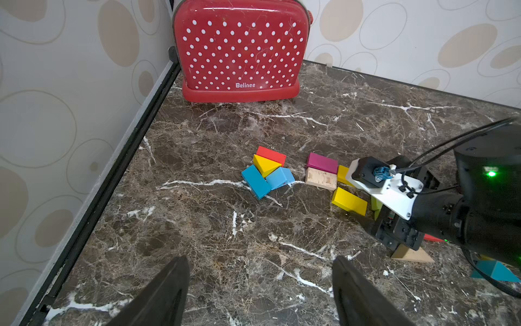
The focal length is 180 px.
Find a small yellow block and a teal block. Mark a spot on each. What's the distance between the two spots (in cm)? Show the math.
Small yellow block: pixel (346, 200), depth ≈ 34.7 cm
Teal block: pixel (254, 179), depth ≈ 34.9 cm
Difference in the image plane ≈ 18.0 cm
Depth difference = 34.9 - 34.7 = 0.2 cm
Total distance = √(difference in the image plane² + depth difference²) = √(18.0² + 0.2²) = 18.0 cm
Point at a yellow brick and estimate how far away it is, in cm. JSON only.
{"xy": [339, 174], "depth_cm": 37.1}
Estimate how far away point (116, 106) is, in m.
0.392
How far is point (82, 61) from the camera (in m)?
0.306
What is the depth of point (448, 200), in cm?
21.7
